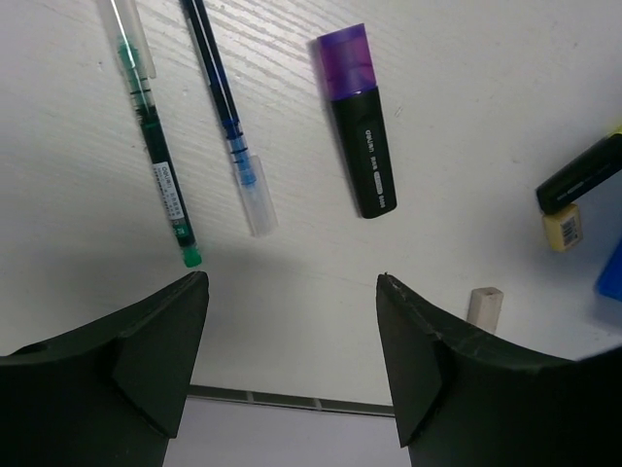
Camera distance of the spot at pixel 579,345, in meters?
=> It's 0.362 m away.
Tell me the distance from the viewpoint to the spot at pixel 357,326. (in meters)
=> It's roughly 0.269 m from the lens.
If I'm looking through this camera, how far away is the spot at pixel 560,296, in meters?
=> Roughly 0.329 m from the viewpoint.
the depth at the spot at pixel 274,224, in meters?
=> Maybe 0.223 m.
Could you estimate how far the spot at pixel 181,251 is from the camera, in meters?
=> The spot at pixel 181,251 sits about 0.213 m away.
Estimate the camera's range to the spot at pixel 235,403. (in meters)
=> About 0.253 m from the camera.
